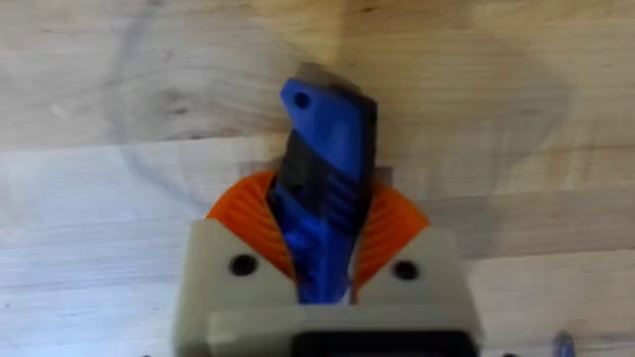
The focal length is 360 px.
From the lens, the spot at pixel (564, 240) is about 23.1 cm away.
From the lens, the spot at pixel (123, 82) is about 17.9 cm away.
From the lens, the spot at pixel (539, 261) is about 23.7 cm away.
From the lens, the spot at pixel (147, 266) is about 22.2 cm away.
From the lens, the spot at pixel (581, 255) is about 23.7 cm away.
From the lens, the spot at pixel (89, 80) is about 17.8 cm away.
